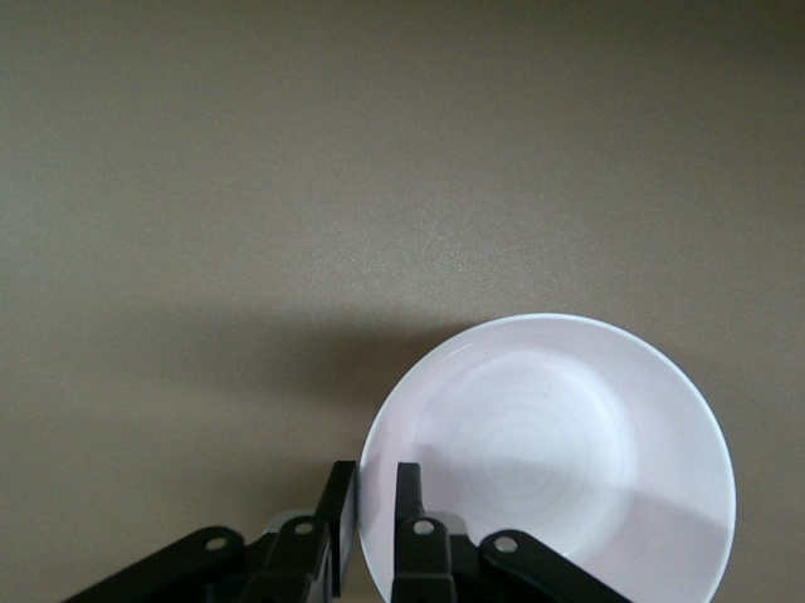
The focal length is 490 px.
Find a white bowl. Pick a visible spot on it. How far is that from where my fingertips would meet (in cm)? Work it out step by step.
Where the fingertips would meet: pixel (375, 491), depth ≈ 16.4 cm
White bowl: pixel (549, 426), depth ≈ 18.1 cm
Forward = object depth - fingertip depth = 18.1 - 16.4 = 1.7 cm
Right of the fingertips ≈ 6.3 cm
Down from the fingertips ≈ -1.8 cm
Distance = √(forward² + right² + down²) = √(1.7² + 6.3² + (-1.8)²) = 6.8 cm
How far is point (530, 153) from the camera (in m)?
0.195
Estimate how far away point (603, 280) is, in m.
0.194
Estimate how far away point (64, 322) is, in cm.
19.6
